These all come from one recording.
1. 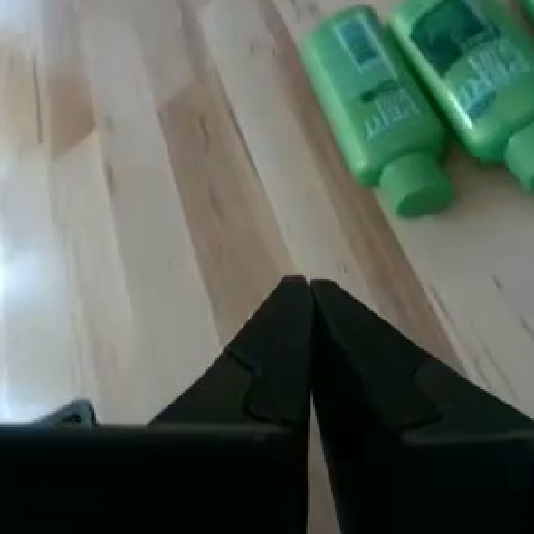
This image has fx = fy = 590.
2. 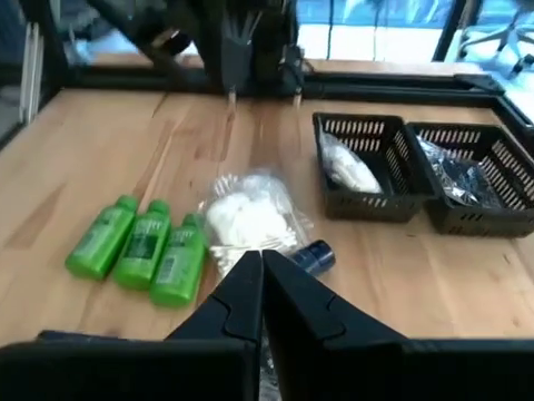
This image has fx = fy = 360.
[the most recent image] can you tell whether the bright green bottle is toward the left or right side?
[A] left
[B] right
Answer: [A]
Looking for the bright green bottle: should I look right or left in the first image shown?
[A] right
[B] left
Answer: [A]
